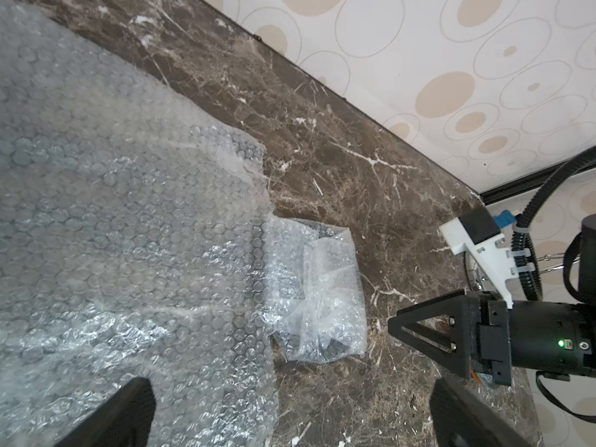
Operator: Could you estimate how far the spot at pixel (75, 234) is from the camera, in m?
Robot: about 0.211 meters
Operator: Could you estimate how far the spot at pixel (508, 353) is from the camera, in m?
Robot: about 0.231 meters
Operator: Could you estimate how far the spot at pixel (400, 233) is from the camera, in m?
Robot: about 0.503 meters
